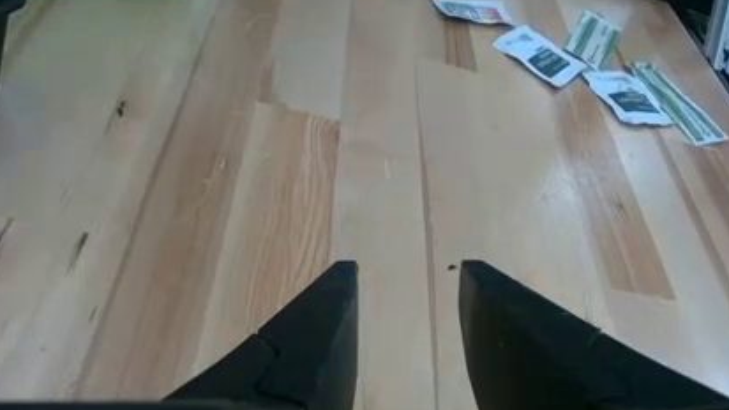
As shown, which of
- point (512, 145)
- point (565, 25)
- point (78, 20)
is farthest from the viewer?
point (565, 25)

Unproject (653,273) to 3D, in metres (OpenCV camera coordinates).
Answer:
(0.149, 0.035, 0.295)

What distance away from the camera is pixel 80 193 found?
0.742 feet

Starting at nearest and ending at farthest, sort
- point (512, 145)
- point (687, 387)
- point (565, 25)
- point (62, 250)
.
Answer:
point (687, 387) → point (62, 250) → point (512, 145) → point (565, 25)

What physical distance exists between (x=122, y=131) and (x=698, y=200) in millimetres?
330

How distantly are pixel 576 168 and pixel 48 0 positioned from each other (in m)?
0.31

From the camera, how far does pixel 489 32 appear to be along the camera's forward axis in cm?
41.5

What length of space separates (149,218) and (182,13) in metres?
0.15

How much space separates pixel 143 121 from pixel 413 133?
0.455 ft

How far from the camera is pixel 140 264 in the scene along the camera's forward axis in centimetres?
21.4

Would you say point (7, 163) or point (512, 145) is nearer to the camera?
point (7, 163)

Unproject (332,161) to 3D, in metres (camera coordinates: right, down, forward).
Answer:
(-0.015, -0.021, 0.280)

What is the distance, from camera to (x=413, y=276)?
0.25 meters

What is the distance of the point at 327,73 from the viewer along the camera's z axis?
0.33 meters

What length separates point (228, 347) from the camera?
0.20 meters

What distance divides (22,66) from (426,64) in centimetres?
22.4

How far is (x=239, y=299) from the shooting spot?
0.712ft

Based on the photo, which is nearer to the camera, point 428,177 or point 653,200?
point 428,177

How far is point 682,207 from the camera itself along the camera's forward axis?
0.34 metres

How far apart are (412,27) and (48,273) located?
0.28 m

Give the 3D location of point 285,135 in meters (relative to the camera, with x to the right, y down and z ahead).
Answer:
(-0.039, -0.035, 0.283)

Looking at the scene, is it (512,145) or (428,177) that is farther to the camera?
(512,145)

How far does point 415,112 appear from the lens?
0.33m
